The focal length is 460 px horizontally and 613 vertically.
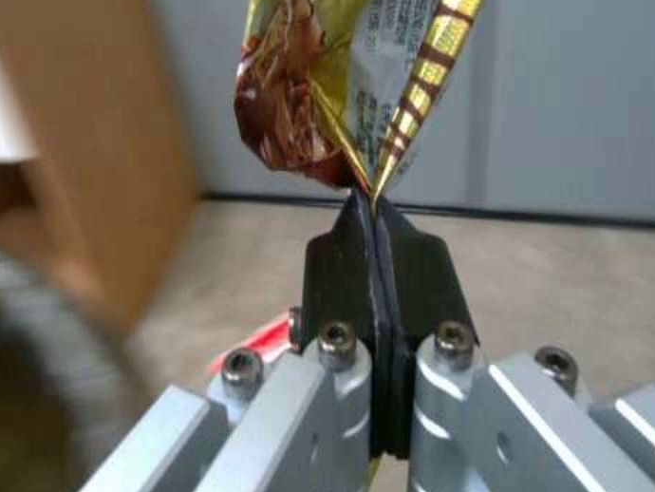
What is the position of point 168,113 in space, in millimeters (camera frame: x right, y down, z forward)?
(-284, -178, 823)

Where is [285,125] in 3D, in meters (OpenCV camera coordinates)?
(-0.013, -0.027, 0.137)

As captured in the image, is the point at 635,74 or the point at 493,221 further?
the point at 493,221

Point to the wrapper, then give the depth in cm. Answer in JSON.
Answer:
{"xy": [361, 37], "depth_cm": 13.1}

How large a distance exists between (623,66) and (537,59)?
0.11 meters

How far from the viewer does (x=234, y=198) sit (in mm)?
933

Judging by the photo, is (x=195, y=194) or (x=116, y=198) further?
(x=195, y=194)

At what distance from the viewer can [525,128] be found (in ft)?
2.32

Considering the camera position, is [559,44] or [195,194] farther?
[195,194]

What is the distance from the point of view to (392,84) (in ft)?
0.43

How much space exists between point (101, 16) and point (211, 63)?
18.4cm

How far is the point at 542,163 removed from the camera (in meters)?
0.73

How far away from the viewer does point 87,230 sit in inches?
25.72

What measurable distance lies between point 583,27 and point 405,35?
615 millimetres

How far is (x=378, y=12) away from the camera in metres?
0.13

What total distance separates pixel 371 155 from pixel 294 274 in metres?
0.66

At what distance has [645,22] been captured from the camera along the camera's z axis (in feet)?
1.94

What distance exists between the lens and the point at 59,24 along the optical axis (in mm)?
590
